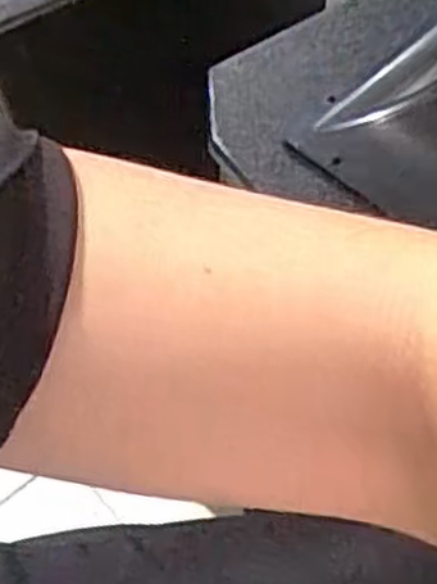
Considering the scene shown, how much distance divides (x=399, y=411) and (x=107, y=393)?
2.55 inches

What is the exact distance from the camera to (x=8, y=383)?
0.700 ft

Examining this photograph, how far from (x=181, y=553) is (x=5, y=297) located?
13.02 inches

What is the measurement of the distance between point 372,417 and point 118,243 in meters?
0.069

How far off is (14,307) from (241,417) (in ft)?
0.184

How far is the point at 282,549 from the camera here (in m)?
0.488

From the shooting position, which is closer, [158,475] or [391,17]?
[158,475]

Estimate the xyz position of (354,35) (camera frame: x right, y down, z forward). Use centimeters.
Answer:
(8.2, -15.5, 55.5)

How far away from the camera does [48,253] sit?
0.211 meters

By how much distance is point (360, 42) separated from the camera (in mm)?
550

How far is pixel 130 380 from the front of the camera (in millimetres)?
212

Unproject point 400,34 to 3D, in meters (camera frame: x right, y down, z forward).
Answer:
(0.109, -0.154, 0.547)

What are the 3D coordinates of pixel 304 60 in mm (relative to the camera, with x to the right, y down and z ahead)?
(52, -139, 553)

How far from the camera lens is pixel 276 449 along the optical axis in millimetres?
220

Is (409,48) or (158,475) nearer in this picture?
(158,475)

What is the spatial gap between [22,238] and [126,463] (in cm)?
6.0

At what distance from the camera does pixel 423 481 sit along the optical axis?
21.6 cm

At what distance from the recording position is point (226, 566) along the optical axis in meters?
0.495

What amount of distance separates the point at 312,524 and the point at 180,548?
0.075 meters

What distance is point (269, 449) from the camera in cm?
21.9
